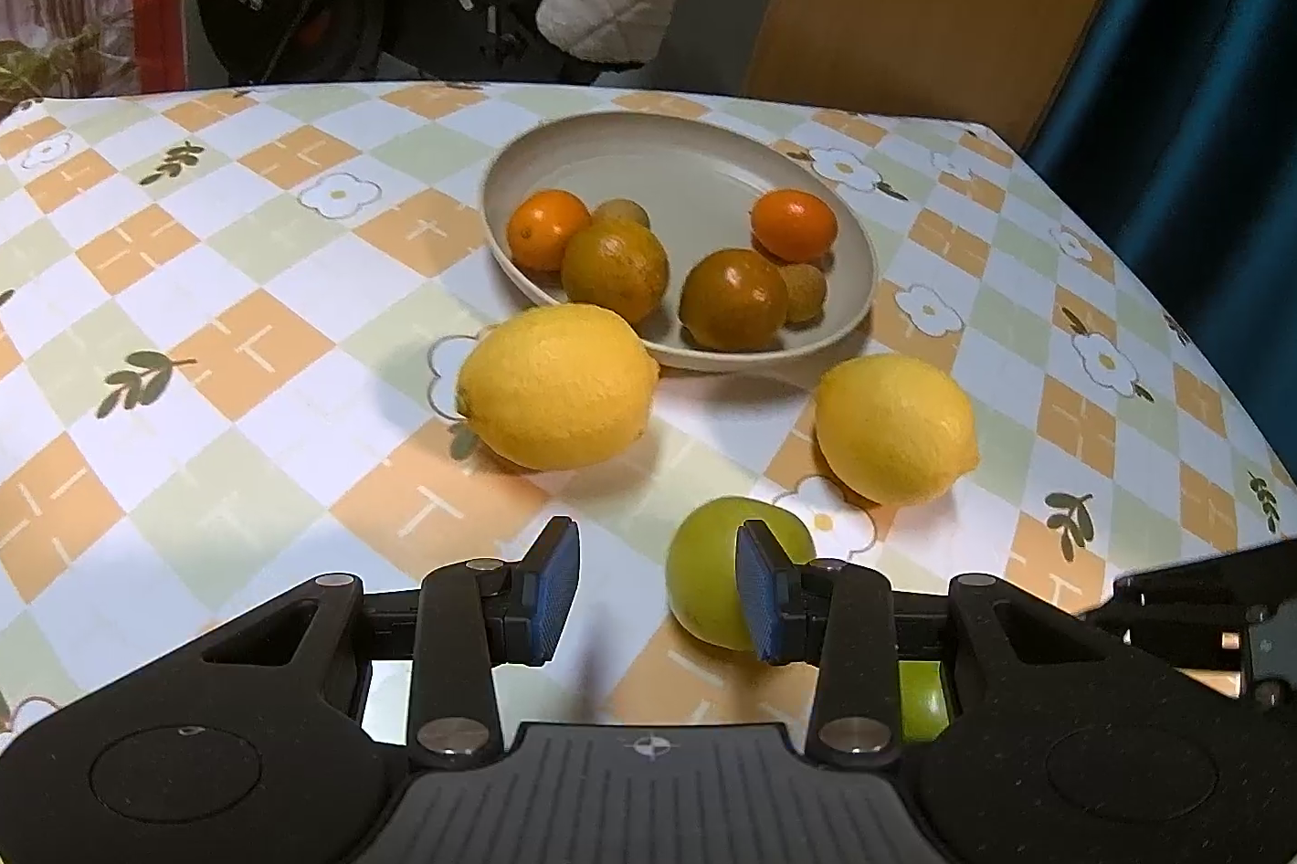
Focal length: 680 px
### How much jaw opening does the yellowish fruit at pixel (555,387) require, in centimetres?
About 6.2 cm.

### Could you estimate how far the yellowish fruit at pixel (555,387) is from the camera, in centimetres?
About 21.0 cm.

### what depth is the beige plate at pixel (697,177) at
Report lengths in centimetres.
About 38.2 cm.

